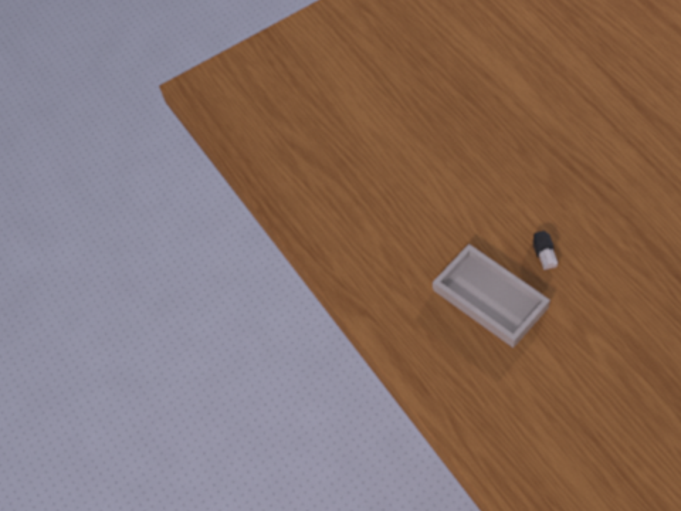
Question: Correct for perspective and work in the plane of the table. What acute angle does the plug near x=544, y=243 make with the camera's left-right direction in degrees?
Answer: 78

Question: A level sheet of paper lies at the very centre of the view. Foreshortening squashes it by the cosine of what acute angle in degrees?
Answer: 32

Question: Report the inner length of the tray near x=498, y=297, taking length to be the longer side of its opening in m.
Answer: 0.080

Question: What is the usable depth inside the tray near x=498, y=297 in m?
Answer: 0.009

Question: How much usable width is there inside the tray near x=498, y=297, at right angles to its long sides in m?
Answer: 0.041

